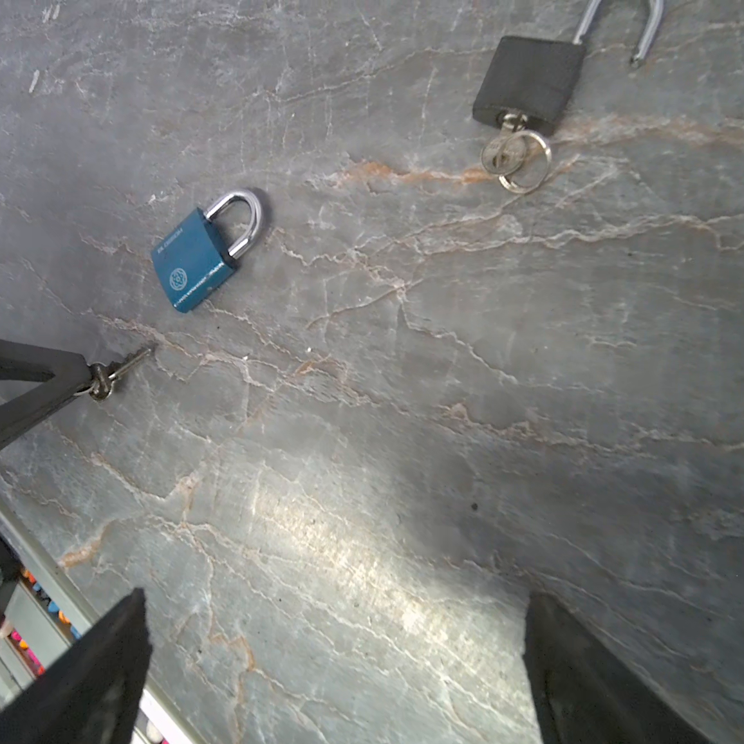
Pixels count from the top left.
Prompt: If a card slides sideways across the lens and the black padlock @ column 537, row 68 is still visible after the blue padlock @ column 194, row 259 is hidden, which side did the card come from, left or right?
A. left B. right
Response: A

Prompt: To put a marker next to the blue padlock @ column 194, row 259 on the side nearest the black padlock @ column 537, row 68, should it go on the right or left of the blue padlock @ column 194, row 259 in the photo?
A. left B. right
Response: B

